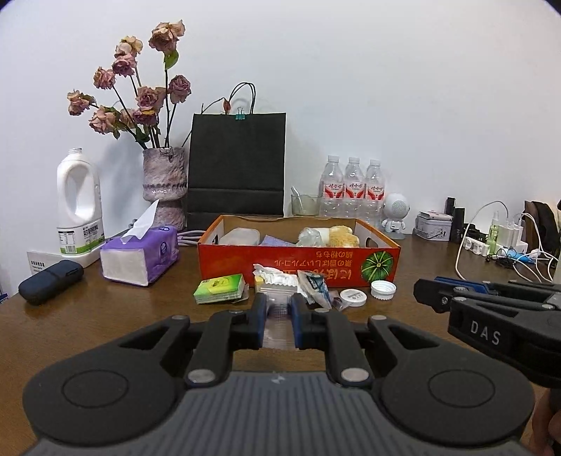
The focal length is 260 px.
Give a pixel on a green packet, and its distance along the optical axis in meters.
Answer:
[220, 288], 0.347 meters

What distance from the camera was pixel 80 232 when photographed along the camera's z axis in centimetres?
40.1

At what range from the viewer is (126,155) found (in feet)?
2.434

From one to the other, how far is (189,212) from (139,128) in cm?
28.3

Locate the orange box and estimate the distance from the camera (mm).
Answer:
(297,261), 396 mm

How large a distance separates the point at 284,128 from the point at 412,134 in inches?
16.89

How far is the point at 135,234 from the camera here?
0.373 metres

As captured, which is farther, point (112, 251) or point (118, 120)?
point (118, 120)

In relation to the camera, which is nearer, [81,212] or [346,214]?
[81,212]

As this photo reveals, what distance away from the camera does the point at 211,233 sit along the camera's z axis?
46.9 centimetres

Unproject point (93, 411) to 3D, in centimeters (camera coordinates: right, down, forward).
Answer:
(-4.1, 3.9, 3.6)

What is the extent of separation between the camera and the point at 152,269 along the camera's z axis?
1.287ft

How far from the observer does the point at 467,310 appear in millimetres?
99

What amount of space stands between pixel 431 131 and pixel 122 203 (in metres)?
1.069

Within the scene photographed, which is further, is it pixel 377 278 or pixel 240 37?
pixel 240 37

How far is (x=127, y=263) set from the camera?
0.370 metres

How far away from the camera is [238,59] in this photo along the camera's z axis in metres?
0.663

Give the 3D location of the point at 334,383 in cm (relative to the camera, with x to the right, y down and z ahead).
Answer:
(1.4, 3.7, 5.7)

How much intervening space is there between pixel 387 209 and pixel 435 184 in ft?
0.747
